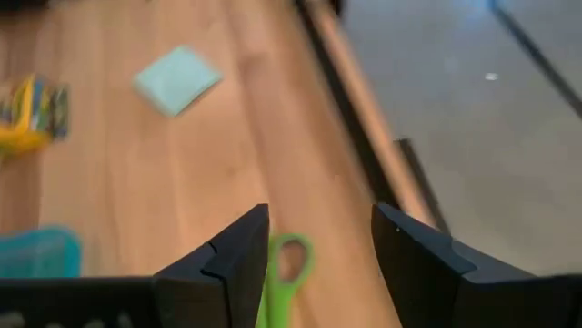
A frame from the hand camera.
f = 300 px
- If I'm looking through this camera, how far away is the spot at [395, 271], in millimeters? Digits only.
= 87
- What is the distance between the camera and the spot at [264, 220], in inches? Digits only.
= 3.5
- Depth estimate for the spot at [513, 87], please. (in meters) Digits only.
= 1.326
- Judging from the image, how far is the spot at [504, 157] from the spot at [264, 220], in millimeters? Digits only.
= 1377
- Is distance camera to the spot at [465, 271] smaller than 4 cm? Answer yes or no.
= No.
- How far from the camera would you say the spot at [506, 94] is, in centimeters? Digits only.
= 131.1
